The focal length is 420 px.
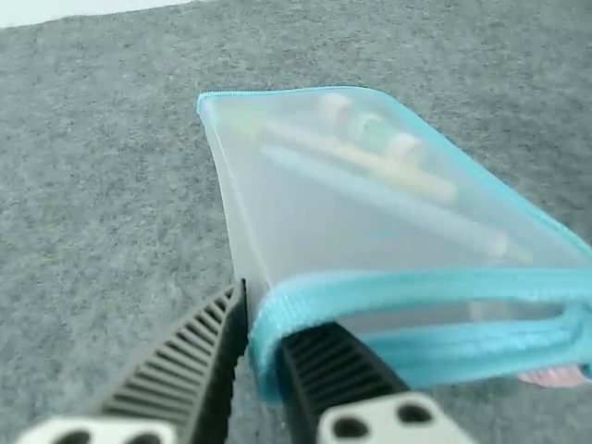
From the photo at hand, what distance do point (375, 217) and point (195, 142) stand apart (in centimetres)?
12.0

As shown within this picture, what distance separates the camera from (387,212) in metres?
0.20

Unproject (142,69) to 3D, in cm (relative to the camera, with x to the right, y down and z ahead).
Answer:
(-10.3, -10.4, 28.4)

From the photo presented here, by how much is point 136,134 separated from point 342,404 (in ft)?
0.73

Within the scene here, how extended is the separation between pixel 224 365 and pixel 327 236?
96 mm

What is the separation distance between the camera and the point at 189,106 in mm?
264

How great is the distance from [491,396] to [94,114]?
0.27 m

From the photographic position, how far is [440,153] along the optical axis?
0.22 m

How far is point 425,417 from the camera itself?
0.07 meters

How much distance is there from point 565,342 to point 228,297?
0.373 feet

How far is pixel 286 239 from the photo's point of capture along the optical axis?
0.593 ft

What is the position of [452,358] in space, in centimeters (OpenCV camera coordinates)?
(5.2, 4.4, 13.7)

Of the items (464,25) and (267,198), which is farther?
(464,25)

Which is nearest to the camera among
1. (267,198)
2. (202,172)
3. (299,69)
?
(267,198)

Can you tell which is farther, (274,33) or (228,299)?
(274,33)

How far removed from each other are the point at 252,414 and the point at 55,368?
0.09 metres

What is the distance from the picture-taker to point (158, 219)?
22.4 centimetres

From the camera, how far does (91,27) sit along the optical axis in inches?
12.21

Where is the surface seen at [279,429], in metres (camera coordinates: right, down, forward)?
(-0.006, 0.084, 0.172)

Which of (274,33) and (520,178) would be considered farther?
(274,33)

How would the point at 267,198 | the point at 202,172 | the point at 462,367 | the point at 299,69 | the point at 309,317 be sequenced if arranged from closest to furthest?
the point at 309,317 → the point at 462,367 → the point at 267,198 → the point at 202,172 → the point at 299,69

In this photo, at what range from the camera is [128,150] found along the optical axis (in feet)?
0.81

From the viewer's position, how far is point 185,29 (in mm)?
305
